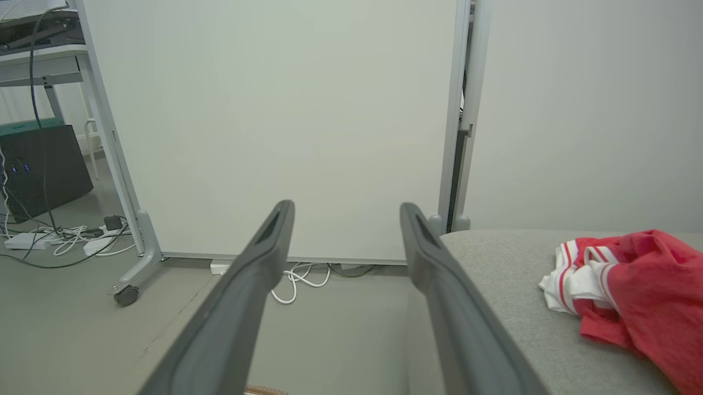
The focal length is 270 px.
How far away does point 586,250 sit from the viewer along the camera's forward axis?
29.6 cm

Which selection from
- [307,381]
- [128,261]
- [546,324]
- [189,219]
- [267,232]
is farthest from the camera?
[128,261]

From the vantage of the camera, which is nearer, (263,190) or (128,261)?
(263,190)

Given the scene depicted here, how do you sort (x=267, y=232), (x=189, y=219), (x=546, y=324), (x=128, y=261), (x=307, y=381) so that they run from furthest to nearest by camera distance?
(x=128, y=261), (x=189, y=219), (x=307, y=381), (x=546, y=324), (x=267, y=232)

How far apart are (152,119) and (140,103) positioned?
0.176 ft

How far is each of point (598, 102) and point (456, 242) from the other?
0.541m

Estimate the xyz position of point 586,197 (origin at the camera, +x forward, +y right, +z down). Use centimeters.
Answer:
(71.3, 65.5, 0.3)

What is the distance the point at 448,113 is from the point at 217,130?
0.633 m

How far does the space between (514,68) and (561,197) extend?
37.8 cm

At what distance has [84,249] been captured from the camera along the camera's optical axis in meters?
1.108

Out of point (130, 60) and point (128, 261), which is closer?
point (130, 60)

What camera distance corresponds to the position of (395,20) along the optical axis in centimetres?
61.2

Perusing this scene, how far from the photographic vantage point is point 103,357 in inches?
25.55

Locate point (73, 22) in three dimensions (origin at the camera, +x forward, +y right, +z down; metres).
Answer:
(0.786, -0.867, -0.549)

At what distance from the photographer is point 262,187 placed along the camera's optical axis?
2.671ft

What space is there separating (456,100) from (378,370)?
67.4cm

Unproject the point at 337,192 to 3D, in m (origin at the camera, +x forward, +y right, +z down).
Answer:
(0.796, -0.033, -0.010)

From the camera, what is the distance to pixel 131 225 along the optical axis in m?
1.044

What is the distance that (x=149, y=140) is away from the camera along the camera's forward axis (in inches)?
31.30

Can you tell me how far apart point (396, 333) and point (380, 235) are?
0.906ft

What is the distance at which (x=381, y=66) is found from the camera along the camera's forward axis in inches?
25.73

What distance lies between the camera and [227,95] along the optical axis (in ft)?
2.357

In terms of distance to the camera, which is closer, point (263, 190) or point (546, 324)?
point (546, 324)
